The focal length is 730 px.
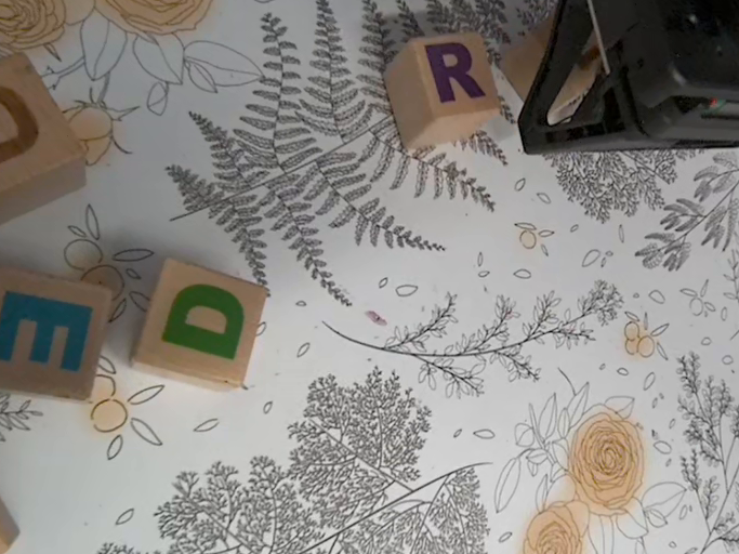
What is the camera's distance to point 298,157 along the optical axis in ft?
0.88

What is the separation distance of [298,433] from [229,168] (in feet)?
0.29

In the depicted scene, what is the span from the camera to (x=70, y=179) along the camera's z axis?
0.744 feet

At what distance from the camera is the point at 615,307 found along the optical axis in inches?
12.02

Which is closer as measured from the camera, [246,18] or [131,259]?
[131,259]

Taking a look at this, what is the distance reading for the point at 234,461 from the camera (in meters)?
0.24

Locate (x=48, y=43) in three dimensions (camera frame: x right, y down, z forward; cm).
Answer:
(-9.5, -6.6, 24.9)

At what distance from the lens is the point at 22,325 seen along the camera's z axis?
20.5 cm

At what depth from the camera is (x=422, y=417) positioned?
0.27 metres

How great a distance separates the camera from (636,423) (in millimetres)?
299

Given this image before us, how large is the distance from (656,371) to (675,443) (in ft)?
0.10

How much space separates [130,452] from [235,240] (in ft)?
0.23

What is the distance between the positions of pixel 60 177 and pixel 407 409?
129mm

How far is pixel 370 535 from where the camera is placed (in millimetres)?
254

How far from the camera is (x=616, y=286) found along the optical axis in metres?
0.31

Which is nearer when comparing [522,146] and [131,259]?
[131,259]

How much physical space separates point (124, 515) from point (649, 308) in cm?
22.0

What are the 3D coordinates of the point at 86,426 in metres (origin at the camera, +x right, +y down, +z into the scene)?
(-0.081, 0.043, 0.233)

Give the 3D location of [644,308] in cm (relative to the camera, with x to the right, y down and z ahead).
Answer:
(12.4, 1.4, 31.0)
